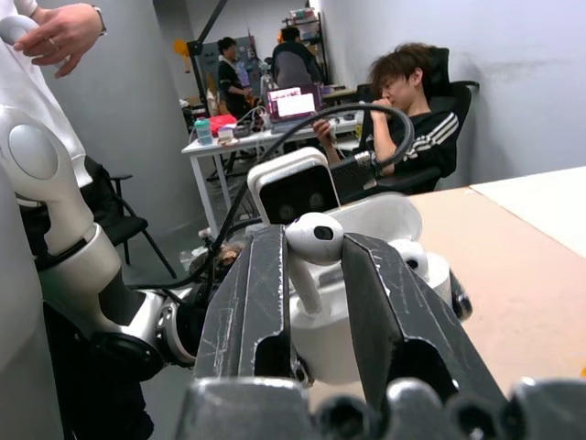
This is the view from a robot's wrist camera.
please estimate depth for the earbud located at (313, 240)
In inches, please.
The earbud located at (313, 240) appears at a camera distance of 3.9 in.
Camera-to-spot at pixel (252, 269) range in inches?
Relative to the camera, the spot at pixel (252, 269) sits at a depth of 2.9 in.
dist the spot at pixel (330, 224) to the earbud located at (313, 240) in inches?
Measured point to point, the spot at pixel (330, 224) and the earbud located at (313, 240) are 0.3 in apart.
Is the spot at pixel (514, 217) nearer than 40 in to the camera or not? True or false?
True
Which is closest to the camera between the spot at pixel (47, 105) and the spot at pixel (455, 323)?
The nearer to the camera, of the spot at pixel (47, 105) and the spot at pixel (455, 323), is the spot at pixel (455, 323).
